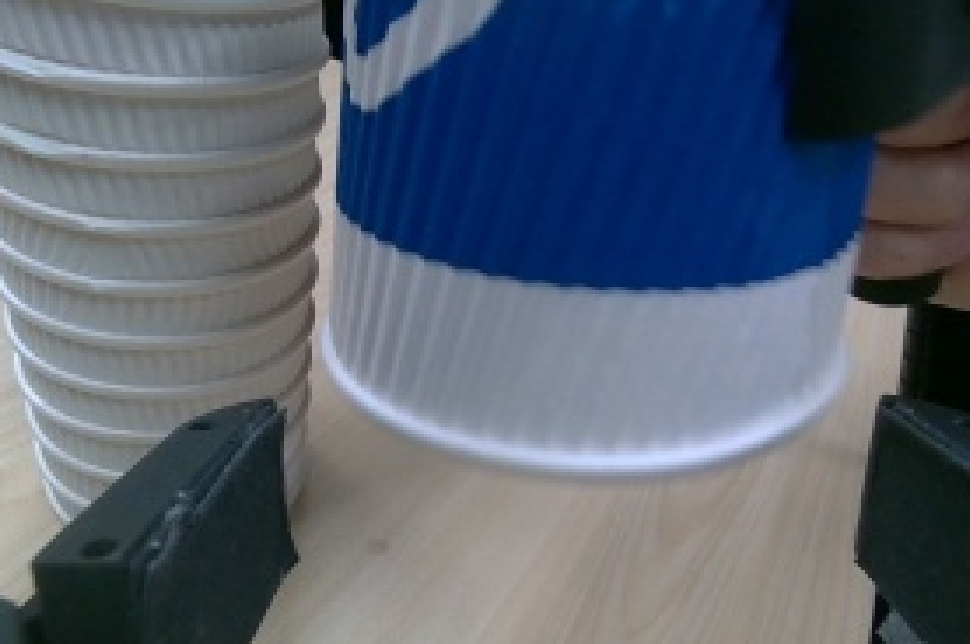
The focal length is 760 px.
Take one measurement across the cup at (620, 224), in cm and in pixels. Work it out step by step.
Real size ≈ 6.7 cm
Edges: (337, 224), (856, 224)
Size in the image = 856 - 337 = 519 px
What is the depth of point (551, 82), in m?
0.078
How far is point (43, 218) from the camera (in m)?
0.155
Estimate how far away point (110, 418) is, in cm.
18.7
